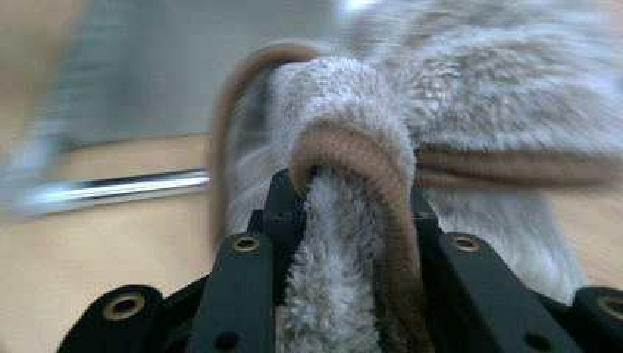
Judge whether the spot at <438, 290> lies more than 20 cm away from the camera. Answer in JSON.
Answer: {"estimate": false}
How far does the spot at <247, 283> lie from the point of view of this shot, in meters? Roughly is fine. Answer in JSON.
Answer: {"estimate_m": 0.06}
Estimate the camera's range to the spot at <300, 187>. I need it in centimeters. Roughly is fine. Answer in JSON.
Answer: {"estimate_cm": 8}
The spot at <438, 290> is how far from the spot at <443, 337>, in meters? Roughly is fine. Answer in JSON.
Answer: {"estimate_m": 0.01}
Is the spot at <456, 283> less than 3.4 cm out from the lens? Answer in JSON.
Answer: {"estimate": false}
